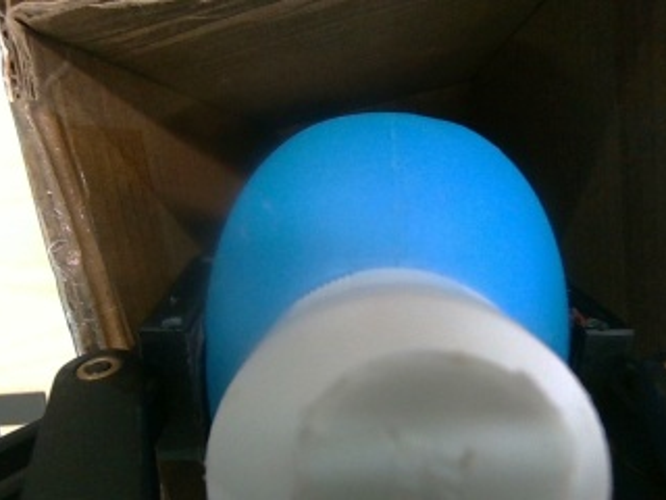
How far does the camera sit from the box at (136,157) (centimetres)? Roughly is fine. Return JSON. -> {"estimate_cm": 9}
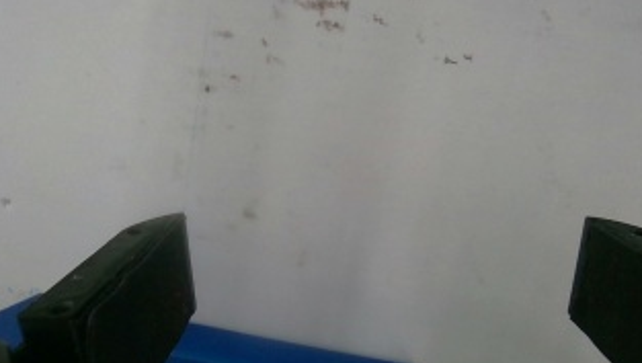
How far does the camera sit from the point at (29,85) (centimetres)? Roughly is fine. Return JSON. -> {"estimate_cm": 27}
